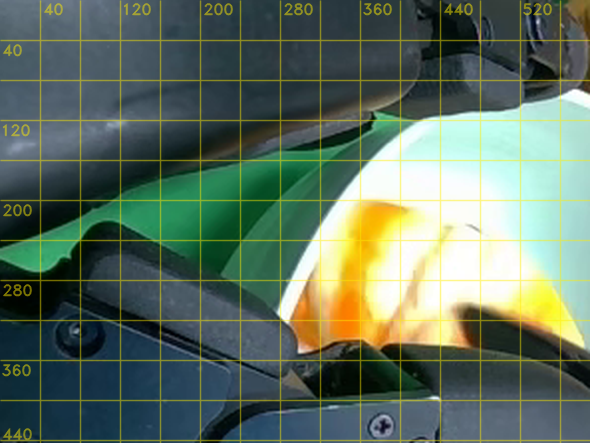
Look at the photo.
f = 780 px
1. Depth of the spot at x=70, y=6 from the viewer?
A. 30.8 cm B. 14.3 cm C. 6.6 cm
C.
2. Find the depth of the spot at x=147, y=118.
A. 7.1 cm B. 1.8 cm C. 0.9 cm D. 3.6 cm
A.
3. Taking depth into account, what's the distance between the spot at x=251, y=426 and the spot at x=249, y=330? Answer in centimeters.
1.1 cm
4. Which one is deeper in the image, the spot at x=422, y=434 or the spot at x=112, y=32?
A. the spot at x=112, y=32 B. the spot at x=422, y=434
B.
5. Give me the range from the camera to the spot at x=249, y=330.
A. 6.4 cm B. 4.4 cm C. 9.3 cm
C.
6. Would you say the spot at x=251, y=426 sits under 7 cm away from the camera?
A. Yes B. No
B.
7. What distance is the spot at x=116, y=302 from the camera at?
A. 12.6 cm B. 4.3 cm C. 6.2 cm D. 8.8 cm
D.
